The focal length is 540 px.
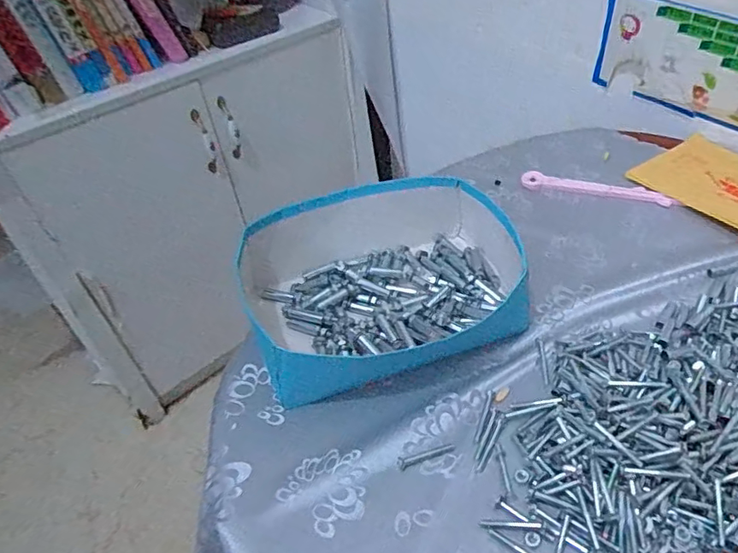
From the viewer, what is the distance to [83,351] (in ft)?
5.122

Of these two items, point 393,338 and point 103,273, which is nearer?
point 393,338

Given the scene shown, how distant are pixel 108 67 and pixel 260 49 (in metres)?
0.301

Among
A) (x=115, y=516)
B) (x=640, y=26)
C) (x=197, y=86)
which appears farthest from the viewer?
(x=115, y=516)

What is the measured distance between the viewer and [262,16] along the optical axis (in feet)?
4.007

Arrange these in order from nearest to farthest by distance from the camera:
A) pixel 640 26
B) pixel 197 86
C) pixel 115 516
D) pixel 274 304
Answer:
pixel 274 304 < pixel 640 26 < pixel 197 86 < pixel 115 516

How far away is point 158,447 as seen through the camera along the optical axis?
1437 mm

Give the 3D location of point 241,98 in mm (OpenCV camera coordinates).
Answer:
(-269, -384, 1218)

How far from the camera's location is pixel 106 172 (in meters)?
1.145

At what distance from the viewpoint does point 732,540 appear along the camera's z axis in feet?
1.306

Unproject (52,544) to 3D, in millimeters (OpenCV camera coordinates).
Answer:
(-697, 600, 1268)

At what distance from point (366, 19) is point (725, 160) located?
83.8cm

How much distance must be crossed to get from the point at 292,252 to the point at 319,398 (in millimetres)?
196

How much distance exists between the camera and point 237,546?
1.541 ft

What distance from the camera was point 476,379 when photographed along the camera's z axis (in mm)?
554

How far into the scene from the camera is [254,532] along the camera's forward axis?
1.550 ft

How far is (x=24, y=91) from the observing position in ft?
3.427

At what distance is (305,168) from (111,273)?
1.688 feet

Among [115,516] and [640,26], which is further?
[115,516]

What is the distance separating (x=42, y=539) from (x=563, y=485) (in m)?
1.287

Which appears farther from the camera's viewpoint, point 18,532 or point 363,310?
point 18,532

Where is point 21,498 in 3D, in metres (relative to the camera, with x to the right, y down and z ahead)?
(-0.821, 0.534, 1.374)

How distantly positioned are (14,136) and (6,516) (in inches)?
35.61
